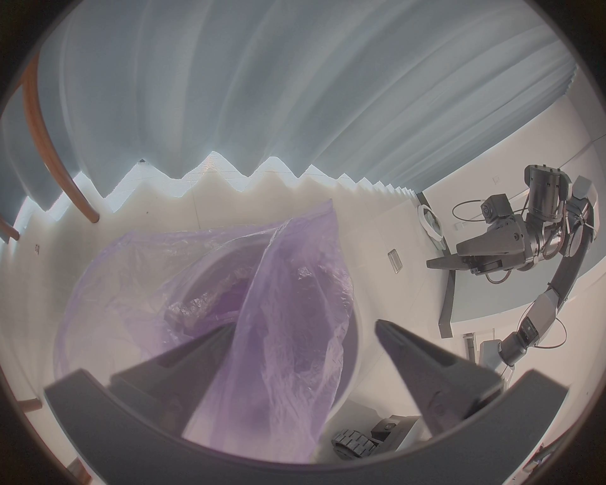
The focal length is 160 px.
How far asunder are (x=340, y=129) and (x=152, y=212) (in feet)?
1.782

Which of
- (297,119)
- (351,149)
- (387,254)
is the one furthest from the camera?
(387,254)

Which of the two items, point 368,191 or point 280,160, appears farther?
point 368,191

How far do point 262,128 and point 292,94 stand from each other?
0.107m

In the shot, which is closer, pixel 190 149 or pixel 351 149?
pixel 190 149

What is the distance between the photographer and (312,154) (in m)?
0.492

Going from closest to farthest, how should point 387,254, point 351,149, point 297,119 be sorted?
point 297,119, point 351,149, point 387,254

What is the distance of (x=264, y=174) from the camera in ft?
1.783

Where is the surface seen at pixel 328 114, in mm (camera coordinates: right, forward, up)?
(74, 383, 361)

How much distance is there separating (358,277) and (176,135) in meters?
0.712

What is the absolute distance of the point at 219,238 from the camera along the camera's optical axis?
38.6cm

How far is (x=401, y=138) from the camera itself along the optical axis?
0.538 meters

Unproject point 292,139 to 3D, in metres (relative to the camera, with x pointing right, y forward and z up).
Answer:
(-0.032, 0.467, 0.327)

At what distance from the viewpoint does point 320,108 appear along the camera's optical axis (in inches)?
14.83

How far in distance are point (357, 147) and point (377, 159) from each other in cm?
17.4

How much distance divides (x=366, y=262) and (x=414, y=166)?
2.389 ft

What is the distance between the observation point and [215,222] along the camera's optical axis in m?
0.394

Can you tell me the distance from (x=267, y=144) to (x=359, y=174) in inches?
20.95

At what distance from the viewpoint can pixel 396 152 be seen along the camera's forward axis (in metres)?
0.628

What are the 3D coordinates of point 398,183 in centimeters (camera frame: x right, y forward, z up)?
(71.6, 107.5, 44.5)

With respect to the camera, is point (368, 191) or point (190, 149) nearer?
point (190, 149)

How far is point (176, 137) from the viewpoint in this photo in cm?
23.1

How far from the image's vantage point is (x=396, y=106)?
1.232 ft
